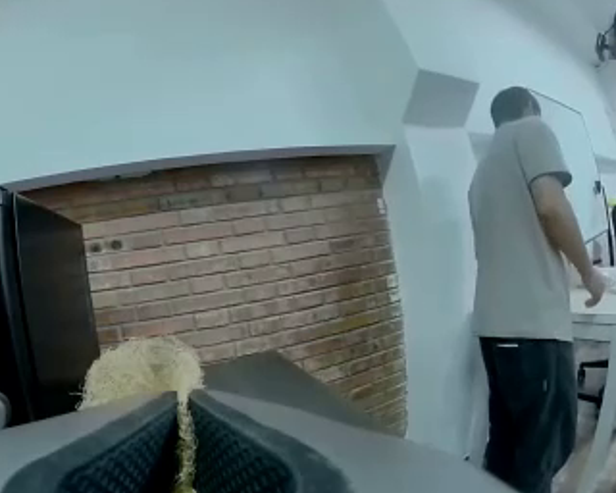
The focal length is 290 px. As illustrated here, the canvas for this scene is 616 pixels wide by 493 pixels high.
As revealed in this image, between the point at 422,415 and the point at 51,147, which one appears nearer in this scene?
the point at 51,147

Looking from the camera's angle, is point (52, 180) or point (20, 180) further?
point (52, 180)

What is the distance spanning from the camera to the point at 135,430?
0.202 feet

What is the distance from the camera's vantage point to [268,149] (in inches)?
36.95

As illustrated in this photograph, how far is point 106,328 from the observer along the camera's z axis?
751 mm

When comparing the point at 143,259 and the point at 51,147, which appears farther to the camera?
the point at 143,259

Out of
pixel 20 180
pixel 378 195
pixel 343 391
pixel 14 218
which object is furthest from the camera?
pixel 378 195

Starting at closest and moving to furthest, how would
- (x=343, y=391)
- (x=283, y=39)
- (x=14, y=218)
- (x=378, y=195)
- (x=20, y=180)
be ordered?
(x=14, y=218), (x=20, y=180), (x=283, y=39), (x=343, y=391), (x=378, y=195)

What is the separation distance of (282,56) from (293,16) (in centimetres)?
25.1

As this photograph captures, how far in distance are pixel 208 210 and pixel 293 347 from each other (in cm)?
57.9

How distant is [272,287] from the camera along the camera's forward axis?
40.83 inches

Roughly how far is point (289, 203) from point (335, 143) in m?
0.271

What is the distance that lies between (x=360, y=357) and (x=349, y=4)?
58.77 inches

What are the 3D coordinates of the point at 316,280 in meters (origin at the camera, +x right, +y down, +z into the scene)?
(0.034, 0.124, 1.124)

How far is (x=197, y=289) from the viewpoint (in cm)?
90.8

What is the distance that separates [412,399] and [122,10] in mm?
1937

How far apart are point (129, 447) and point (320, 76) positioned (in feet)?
4.047

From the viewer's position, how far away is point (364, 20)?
1125 millimetres

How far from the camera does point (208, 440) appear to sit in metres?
0.084

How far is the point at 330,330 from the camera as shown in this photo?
113.5cm

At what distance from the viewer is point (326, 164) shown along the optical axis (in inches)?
47.12

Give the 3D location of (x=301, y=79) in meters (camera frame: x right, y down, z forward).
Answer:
(0.009, -0.607, 1.023)

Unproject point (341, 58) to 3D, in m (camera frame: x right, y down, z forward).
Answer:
(0.184, -0.753, 1.135)
